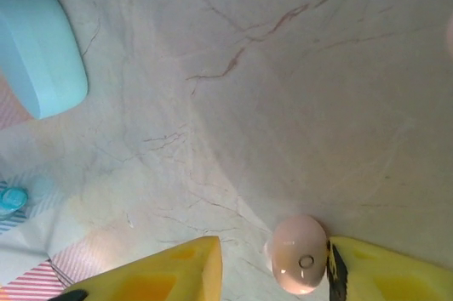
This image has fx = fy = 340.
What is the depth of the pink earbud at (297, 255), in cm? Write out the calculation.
True size ≈ 2.3 cm
Edges: (297, 215), (297, 294)
Size in the image = 294 - 215 = 79 px
Depth = focal length · true size / size in the image = 340 · 2.3 / 79 = 9.9 cm
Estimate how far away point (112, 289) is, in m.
0.064
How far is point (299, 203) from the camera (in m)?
0.097
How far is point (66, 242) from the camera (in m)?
0.406
